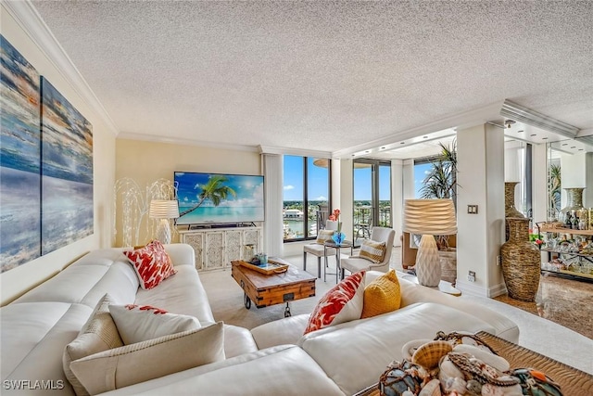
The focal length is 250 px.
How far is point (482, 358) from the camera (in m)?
0.597
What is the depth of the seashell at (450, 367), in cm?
55.2
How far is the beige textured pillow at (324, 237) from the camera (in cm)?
435.7
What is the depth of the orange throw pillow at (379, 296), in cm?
131.9
